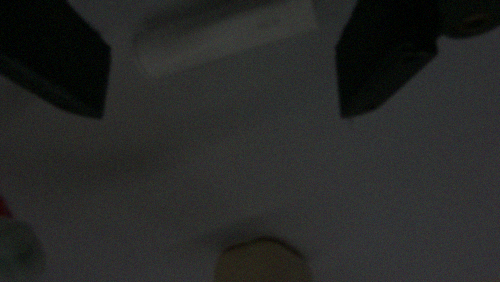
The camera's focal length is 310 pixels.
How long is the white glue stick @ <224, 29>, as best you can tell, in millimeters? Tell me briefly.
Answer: The real-world length of the white glue stick @ <224, 29> comes to approximately 86 millimeters.
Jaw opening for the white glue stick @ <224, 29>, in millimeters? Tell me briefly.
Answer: To fit around the white glue stick @ <224, 29>, the fingers should spread 22 millimeters.
